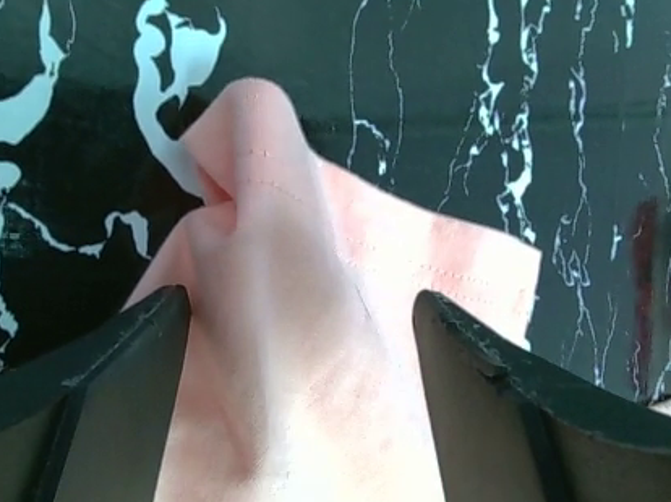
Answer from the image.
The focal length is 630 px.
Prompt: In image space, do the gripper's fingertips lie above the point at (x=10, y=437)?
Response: yes

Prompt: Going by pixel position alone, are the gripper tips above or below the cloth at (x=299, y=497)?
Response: above

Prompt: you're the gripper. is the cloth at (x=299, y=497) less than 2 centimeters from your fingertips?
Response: no

